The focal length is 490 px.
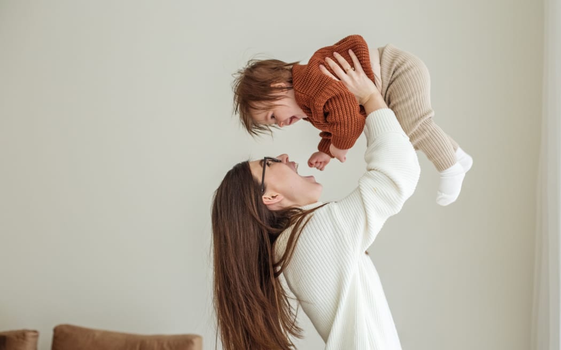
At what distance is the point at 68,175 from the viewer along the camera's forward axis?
2.53m

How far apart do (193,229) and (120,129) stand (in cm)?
63

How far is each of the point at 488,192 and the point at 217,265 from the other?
53.4 inches

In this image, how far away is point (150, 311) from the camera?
98.5 inches

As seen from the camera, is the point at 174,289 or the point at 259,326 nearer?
the point at 259,326

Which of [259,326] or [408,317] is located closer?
[259,326]

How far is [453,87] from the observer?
87.6 inches

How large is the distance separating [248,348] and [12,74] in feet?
6.62

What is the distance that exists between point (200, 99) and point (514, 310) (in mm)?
1754

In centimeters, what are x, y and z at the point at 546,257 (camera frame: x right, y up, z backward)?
(102, -32, -189)

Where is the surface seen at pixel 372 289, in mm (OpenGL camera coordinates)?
(255, -320, -1368)

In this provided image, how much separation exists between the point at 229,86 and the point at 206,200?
1.89 ft

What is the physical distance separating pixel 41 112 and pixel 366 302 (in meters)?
2.02

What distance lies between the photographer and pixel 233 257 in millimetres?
1406

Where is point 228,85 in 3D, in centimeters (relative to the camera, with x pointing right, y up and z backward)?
(-26, 44, -243)

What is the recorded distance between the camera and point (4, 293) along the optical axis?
2.58 metres

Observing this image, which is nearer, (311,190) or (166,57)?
(311,190)

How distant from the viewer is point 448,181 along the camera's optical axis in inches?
62.2

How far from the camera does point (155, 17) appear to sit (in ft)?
8.11

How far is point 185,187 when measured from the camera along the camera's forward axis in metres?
2.46

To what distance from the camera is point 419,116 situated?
146 centimetres
